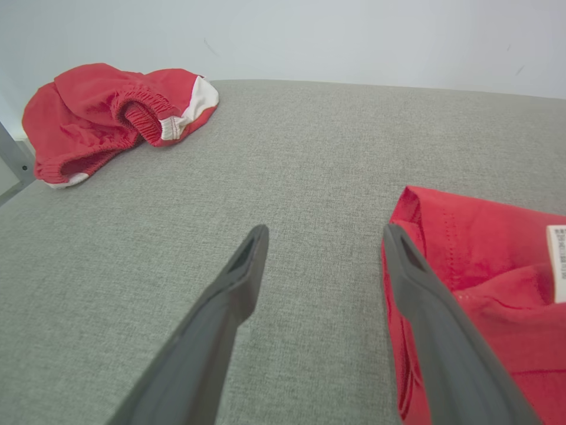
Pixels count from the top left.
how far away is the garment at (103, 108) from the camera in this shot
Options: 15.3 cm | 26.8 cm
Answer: 26.8 cm
